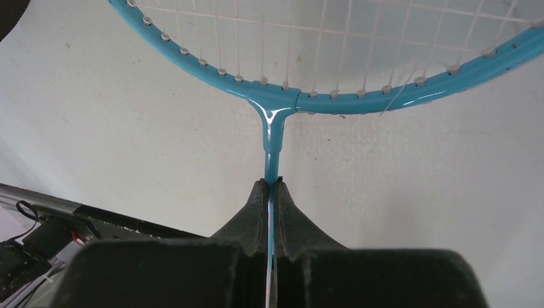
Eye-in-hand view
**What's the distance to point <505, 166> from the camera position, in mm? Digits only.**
159

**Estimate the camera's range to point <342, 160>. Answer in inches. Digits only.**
7.9

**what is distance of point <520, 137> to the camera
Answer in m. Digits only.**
0.147

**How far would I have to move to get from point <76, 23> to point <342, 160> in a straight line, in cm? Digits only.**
24.0

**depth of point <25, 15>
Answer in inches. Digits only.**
9.5

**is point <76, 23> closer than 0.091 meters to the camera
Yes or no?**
no

